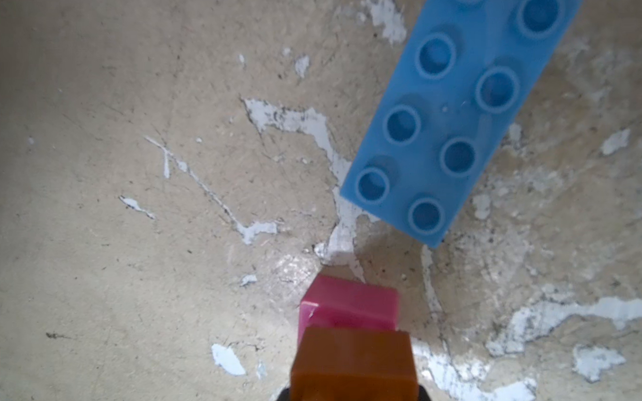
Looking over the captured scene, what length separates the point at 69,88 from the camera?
133 mm

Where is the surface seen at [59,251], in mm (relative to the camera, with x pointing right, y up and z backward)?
(-116, -22, -152)

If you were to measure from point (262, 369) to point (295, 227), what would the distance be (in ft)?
0.209

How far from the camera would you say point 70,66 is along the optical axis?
130 millimetres

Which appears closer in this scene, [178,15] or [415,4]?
[415,4]

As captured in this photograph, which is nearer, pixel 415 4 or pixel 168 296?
pixel 415 4

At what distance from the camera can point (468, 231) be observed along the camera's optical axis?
0.102 m

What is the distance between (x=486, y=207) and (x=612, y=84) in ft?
0.147

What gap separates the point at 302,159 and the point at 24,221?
0.134 m

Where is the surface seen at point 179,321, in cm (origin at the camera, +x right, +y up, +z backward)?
(-6.1, -5.0, -14.3)

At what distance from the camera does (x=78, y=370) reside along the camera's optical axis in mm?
167

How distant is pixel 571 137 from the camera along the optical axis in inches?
3.52

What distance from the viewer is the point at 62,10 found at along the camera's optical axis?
0.415ft

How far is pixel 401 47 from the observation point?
0.321 ft

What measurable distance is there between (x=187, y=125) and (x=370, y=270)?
3.25 inches

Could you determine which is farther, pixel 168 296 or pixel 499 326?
pixel 168 296

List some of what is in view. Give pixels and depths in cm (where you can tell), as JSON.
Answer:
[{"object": "orange brick", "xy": [354, 383], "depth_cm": 7.5}, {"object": "pink brick", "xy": [350, 304]}, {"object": "flat light-blue brick", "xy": [459, 98], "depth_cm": 7.9}]

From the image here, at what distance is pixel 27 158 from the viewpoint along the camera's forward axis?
146mm
